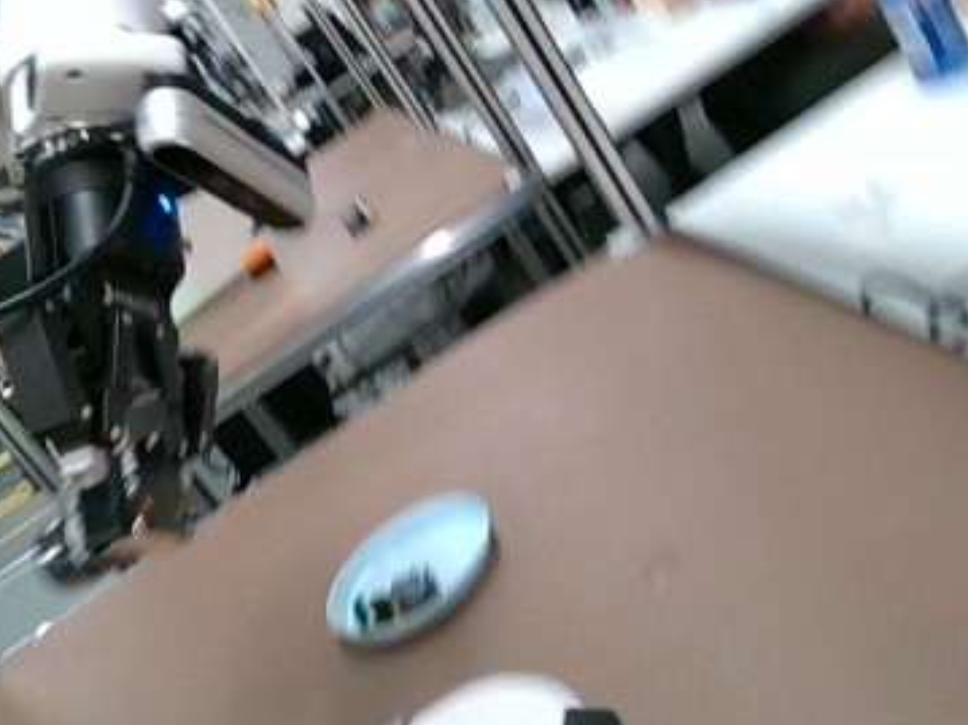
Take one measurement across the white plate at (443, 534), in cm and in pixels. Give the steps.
Actual size ≈ 18.7 cm
Opposite edges: (345, 640), (482, 503)
Apparent size = √((482 - 345)² + (640 - 503)²) = 194 px
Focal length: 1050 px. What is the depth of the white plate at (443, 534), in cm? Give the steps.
Depth = focal length × actual size / apparent size = 1050 × 18.7 / 194 = 101.2 cm
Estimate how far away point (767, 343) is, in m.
0.975
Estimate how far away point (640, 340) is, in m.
1.137
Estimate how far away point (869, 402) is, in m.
0.813
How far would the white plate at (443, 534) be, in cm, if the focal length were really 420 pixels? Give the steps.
Depth = focal length × actual size / apparent size = 420 × 18.7 / 194 = 40.5 cm
